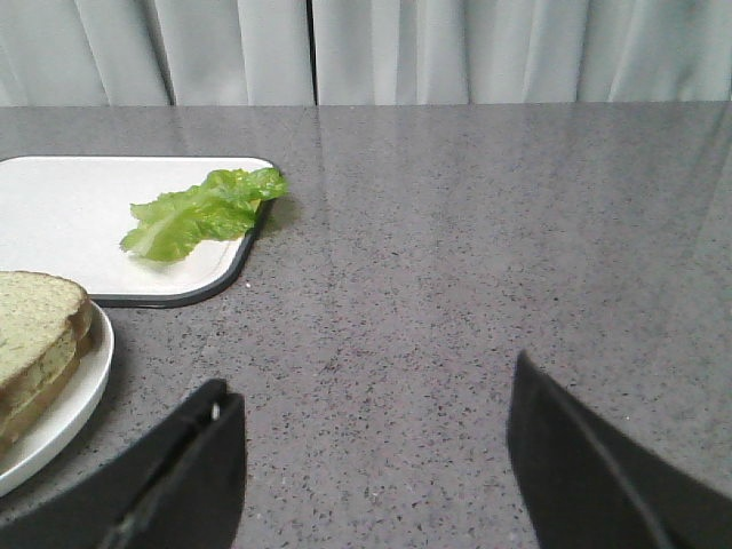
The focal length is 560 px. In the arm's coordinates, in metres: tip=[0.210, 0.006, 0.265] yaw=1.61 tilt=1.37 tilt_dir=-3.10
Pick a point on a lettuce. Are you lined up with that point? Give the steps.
Lettuce: pixel (203, 211)
Where the gripper would land if lowered straight down: below the picture
Error right in the picture ~ -0.146 m
Error up in the picture ~ 0.345 m
Picture right, in the arm's axes = (cos(yaw), sin(yaw)) = (cos(1.61), sin(1.61)) = (-0.039, 0.999)
Picture up, in the arm's axes = (-sin(yaw), cos(yaw)) = (-0.999, -0.039)
Move = error right * picture right + error up * picture up = -0.146 * (-0.039, 0.999) + 0.345 * (-0.999, -0.039) = (-0.339, -0.159) m
Goal = tip + move = (0.210, 0.006) + (-0.339, -0.159) = (-0.129, -0.153) m
Distance to move = sqrt((-0.339)**2 + (-0.159)**2) = 0.374 m
Lined up (within 0.02 m)? 0.374 >= 0.02, so no
